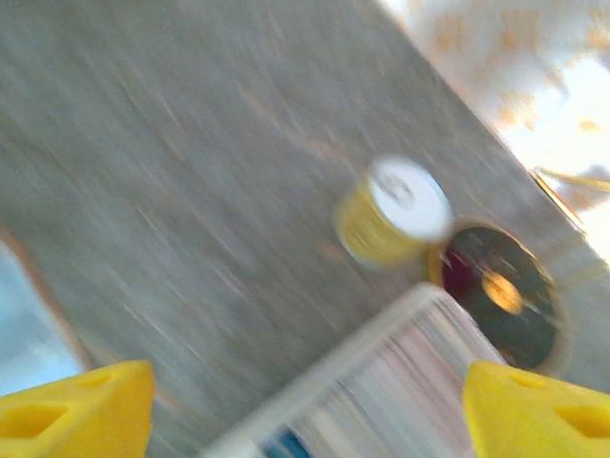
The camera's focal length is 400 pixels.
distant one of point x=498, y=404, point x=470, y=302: Point x=470, y=302.
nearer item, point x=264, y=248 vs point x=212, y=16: Point x=264, y=248.
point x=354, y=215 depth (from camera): 0.330 m.
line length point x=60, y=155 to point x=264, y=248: 0.163 m.
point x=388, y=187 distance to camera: 0.316 m.
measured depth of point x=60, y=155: 0.287 m.
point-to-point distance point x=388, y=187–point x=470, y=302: 0.130 m.
